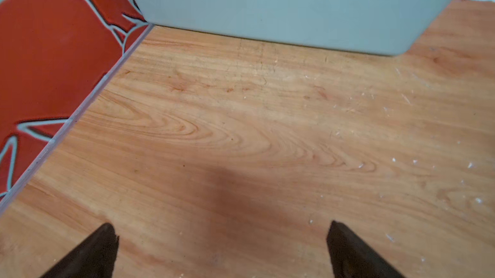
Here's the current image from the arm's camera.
The in-plane displacement between the gripper axis and the grey lidded case near (291, 13) amounts to 3.5 in to the right and 2.8 in up.
